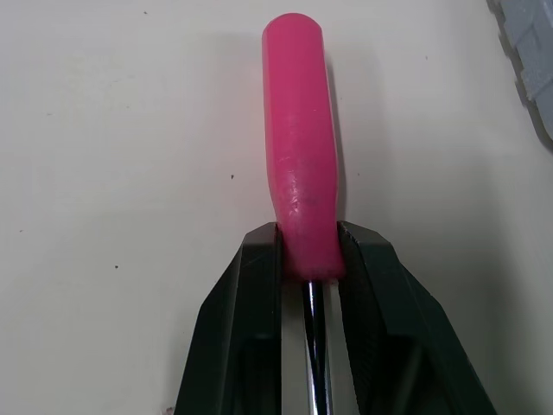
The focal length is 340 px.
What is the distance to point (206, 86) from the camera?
12.0cm

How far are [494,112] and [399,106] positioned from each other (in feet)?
0.12

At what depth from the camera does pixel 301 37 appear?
4.09 inches

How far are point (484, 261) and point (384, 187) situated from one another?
3.8 centimetres

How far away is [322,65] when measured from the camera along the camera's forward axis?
0.11m

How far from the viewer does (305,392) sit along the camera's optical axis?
3.47 inches

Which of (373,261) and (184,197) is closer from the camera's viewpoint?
(373,261)

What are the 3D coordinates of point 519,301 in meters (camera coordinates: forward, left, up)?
(0.099, -0.071, -0.028)

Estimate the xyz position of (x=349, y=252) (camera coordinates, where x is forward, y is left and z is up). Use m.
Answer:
(0.081, -0.017, -0.011)

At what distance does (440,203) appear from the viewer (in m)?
0.11

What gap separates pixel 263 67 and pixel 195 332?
0.08 meters

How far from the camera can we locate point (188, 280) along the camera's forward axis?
3.83 inches

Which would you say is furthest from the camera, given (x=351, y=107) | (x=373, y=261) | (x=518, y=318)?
(x=351, y=107)

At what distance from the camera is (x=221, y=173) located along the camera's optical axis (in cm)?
10.9

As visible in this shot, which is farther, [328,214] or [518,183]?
[518,183]

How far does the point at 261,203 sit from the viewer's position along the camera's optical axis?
0.11 m

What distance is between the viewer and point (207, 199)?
106 mm

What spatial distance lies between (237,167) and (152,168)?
0.089 feet

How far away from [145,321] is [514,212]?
0.392ft

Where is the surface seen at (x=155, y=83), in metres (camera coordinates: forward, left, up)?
(0.120, 0.044, 0.044)

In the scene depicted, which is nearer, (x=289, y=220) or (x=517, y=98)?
(x=289, y=220)

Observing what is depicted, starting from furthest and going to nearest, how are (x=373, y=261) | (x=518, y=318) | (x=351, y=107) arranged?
(x=351, y=107), (x=518, y=318), (x=373, y=261)
